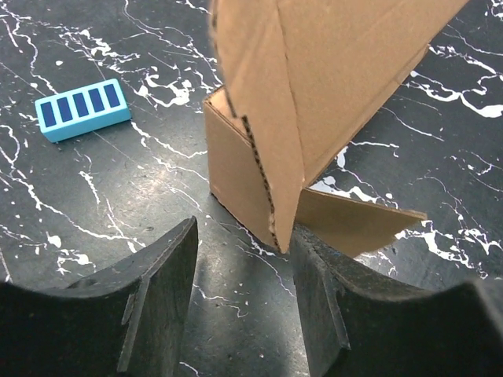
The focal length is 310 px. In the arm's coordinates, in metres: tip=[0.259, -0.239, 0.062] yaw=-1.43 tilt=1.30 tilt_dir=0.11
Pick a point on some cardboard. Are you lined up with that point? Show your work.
Cardboard: at (311, 68)
Going straight down, the gripper lands at: (236, 253)
Gap right in the picture: about 0.015 m
Gap up in the picture: about 0.028 m
Picture right, in the arm's axes = (cos(yaw), sin(yaw)) = (cos(-1.43), sin(-1.43)) = (0.140, -0.990)
Picture up, in the arm's axes = (-sin(yaw), cos(yaw)) = (0.990, 0.140)
Move = gap right * picture right + gap up * picture up = 0.015 * (0.140, -0.990) + 0.028 * (0.990, 0.140) = (0.030, -0.011) m
New position = tip + move = (0.259, -0.239) + (0.030, -0.011) = (0.289, -0.250) m
Distance to move = sqrt(0.030^2 + (-0.011)^2) = 0.032 m
Lined up (within 0.02 m)? 0.032 >= 0.02, so no
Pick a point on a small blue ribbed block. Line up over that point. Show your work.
Small blue ribbed block: at (77, 111)
Going straight down, the gripper lands at: (236, 253)
Gap right in the picture: about -0.112 m
Gap up in the picture: about 0.092 m
Picture right, in the arm's axes = (cos(yaw), sin(yaw)) = (cos(-1.43), sin(-1.43)) = (0.140, -0.990)
Picture up, in the arm's axes = (-sin(yaw), cos(yaw)) = (0.990, 0.140)
Move = gap right * picture right + gap up * picture up = -0.112 * (0.140, -0.990) + 0.092 * (0.990, 0.140) = (0.075, 0.124) m
New position = tip + move = (0.259, -0.239) + (0.075, 0.124) = (0.334, -0.115) m
Distance to move = sqrt(0.075^2 + 0.124^2) = 0.145 m
Lined up before moving (within 0.02 m)? 0.145 >= 0.02, so no
